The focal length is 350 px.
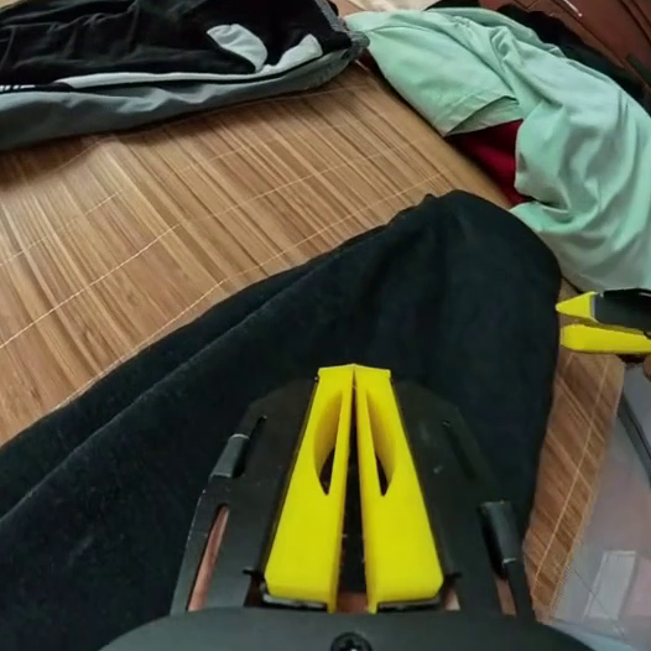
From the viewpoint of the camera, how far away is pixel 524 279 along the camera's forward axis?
12.69 inches

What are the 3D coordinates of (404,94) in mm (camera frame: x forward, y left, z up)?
(487, -117, 370)

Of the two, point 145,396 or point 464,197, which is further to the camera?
point 464,197

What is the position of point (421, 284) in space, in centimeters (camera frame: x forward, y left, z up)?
(28.2, -7.8, 3.5)

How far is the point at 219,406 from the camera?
0.181 meters

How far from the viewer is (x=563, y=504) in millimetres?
275

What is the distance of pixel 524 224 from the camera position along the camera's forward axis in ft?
1.176

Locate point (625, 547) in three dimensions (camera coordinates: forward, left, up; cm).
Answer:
(116.4, -161.6, -112.9)

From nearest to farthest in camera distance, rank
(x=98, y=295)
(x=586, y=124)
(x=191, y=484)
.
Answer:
(x=191, y=484), (x=98, y=295), (x=586, y=124)

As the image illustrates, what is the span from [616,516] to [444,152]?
6.390 ft

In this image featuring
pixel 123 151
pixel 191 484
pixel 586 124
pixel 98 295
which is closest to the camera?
pixel 191 484

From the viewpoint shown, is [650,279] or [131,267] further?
[650,279]

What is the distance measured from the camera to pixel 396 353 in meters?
0.244

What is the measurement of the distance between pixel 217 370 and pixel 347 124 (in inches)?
14.76

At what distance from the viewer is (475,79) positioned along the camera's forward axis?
42.2 centimetres

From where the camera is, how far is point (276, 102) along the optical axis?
0.384 metres

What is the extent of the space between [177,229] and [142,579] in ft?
0.783

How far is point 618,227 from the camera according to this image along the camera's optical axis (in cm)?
39.1

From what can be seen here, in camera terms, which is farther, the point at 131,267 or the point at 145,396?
the point at 131,267

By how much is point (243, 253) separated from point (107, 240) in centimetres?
10.7

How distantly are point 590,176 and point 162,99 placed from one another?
51.6 centimetres

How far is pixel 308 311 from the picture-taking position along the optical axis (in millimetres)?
226

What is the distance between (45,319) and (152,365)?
0.097 meters
